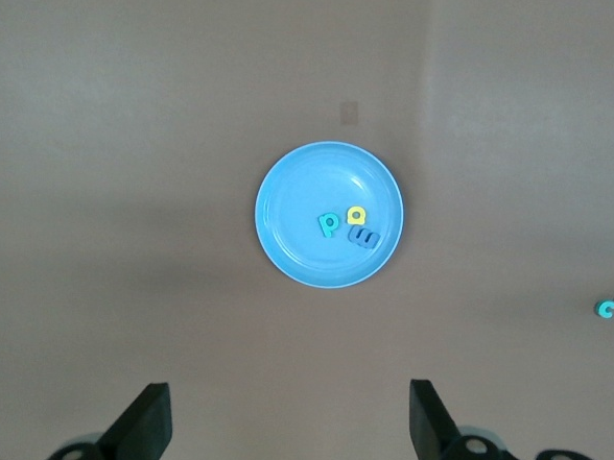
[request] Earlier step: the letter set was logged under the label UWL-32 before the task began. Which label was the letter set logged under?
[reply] The letter set was logged under the label UWL-32.
[request] How far from the camera would you say the blue plate at 329,214 is? Roughly is fine.
[reply] about 555 millimetres
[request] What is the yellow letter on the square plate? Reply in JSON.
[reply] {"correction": "The plate is round, not square", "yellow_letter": "a"}
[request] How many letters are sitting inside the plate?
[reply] Three letters
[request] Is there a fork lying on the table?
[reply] No, there is no fork in view.
